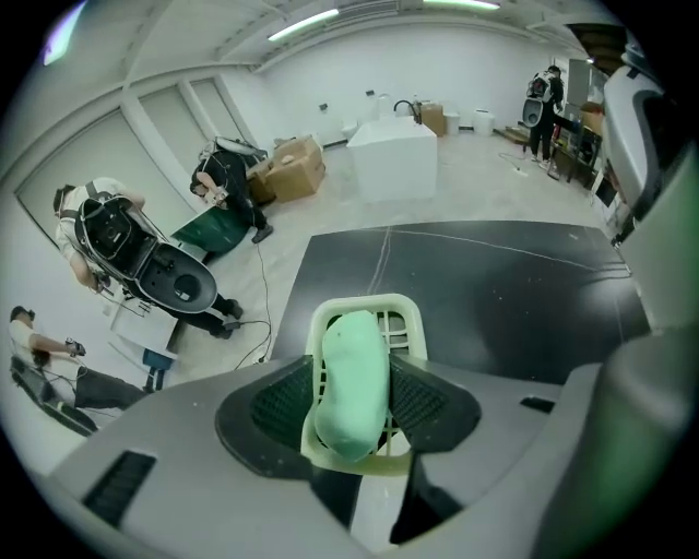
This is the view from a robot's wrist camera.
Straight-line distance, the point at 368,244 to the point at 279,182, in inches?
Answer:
93.0 inches.
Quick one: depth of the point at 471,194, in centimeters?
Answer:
136.4 centimeters.
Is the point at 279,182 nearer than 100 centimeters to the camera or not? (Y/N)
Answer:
N.
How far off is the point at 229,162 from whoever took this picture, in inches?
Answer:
47.9 inches.
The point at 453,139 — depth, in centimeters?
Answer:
239.9 centimeters.
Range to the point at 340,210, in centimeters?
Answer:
169.0 centimeters.
